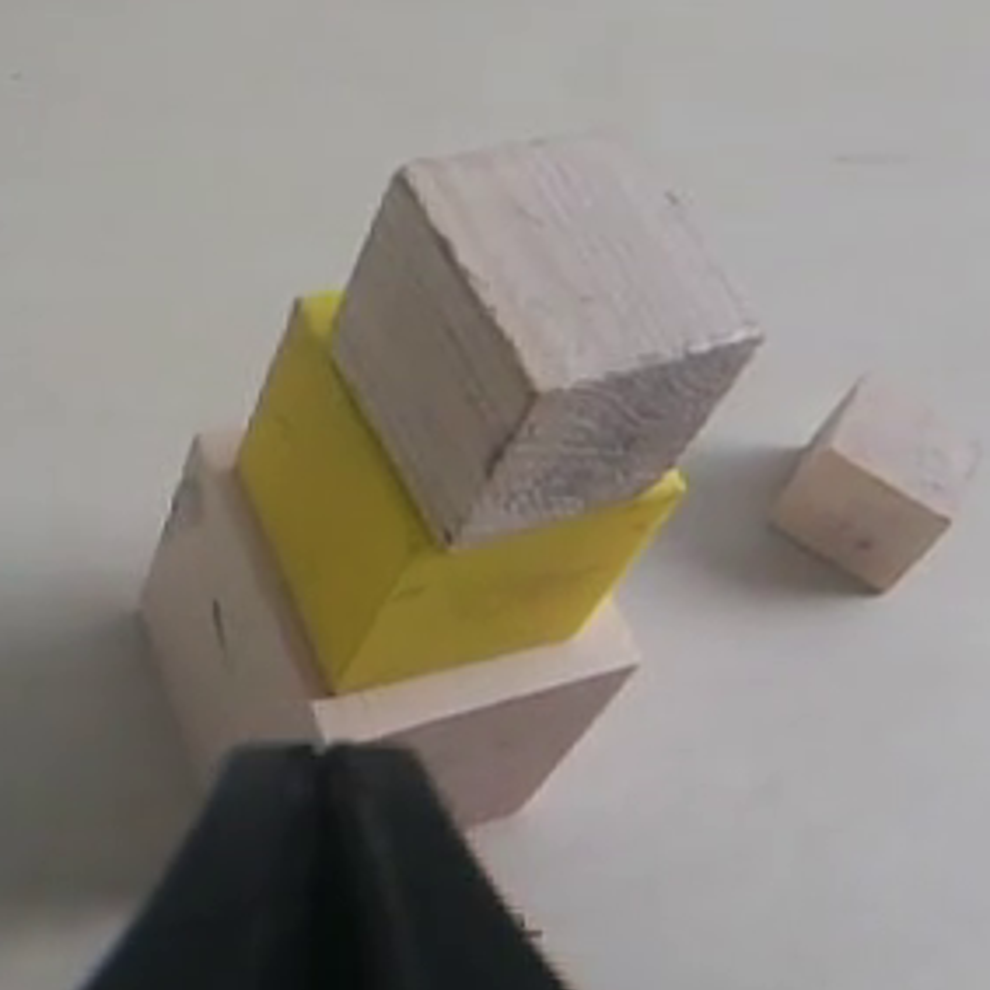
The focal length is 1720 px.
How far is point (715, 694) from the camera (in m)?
0.475
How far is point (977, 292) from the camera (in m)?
0.608
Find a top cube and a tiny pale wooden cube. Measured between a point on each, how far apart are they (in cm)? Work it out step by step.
Top cube: pixel (540, 334), depth ≈ 27.7 cm
Tiny pale wooden cube: pixel (872, 495), depth ≈ 49.0 cm
Offset across the image ≈ 12.6 cm
Depth offset = 49.0 − 27.7 = 21.3 cm
Distance = √(offset across the image² + depth offset²) = √(12.6² + 21.3²) = 24.7 cm
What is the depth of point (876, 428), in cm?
49.7
